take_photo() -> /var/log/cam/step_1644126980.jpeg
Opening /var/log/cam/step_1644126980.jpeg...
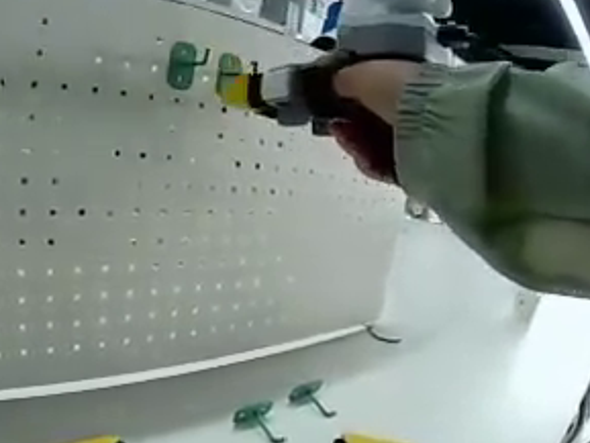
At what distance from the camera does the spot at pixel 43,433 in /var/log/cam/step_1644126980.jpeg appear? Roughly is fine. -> It's 28 centimeters away.
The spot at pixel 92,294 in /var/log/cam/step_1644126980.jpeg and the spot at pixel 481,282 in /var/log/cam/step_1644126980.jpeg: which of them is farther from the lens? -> I think the spot at pixel 481,282 in /var/log/cam/step_1644126980.jpeg.
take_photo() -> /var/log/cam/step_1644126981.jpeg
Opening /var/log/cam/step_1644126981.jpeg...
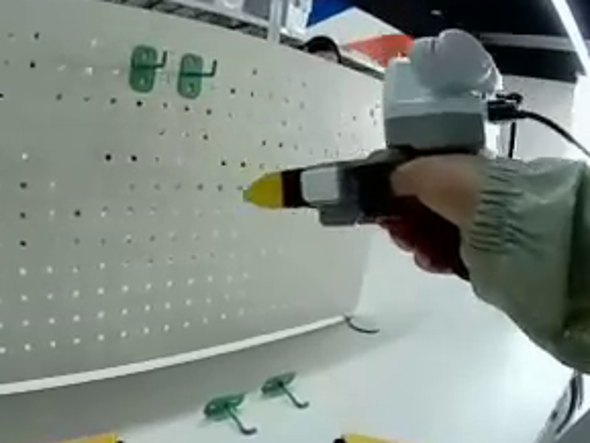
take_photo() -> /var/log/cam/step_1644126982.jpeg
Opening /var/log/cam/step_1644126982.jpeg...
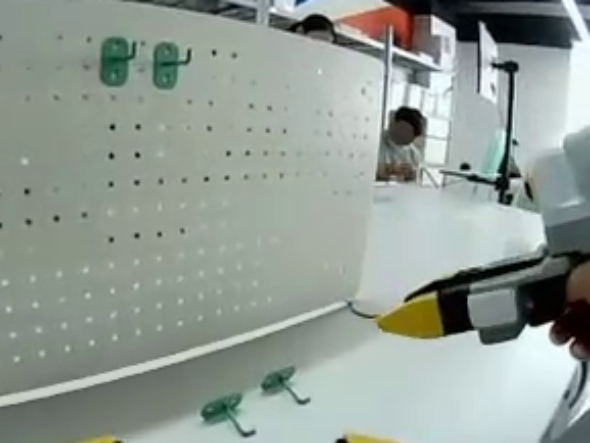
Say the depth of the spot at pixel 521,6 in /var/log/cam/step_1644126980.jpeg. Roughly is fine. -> 344 centimeters, roughly.
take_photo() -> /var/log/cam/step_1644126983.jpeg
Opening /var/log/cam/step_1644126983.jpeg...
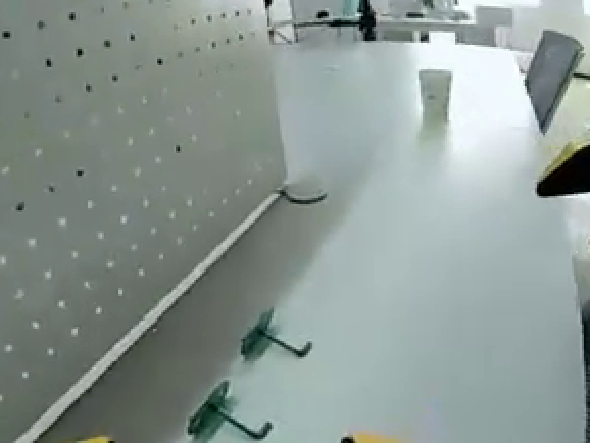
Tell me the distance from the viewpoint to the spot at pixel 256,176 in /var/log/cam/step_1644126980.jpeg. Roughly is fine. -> Roughly 44 centimeters from the viewpoint.
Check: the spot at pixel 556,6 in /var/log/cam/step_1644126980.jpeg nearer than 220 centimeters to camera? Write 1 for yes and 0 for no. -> 0
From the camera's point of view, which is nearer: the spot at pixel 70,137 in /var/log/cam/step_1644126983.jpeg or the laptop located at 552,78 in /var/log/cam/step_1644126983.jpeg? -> The spot at pixel 70,137 in /var/log/cam/step_1644126983.jpeg is nearer the lens.
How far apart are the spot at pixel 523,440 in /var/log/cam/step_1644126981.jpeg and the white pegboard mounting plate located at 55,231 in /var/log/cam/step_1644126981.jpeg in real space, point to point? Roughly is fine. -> roughly 53 centimeters
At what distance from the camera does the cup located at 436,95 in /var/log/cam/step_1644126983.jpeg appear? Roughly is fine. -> Looks like 78 centimeters.
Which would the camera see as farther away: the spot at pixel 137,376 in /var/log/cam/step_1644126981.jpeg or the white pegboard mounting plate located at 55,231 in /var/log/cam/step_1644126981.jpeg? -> The spot at pixel 137,376 in /var/log/cam/step_1644126981.jpeg is further.
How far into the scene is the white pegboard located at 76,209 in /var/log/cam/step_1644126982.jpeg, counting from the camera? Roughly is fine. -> 34 centimeters from the camera.
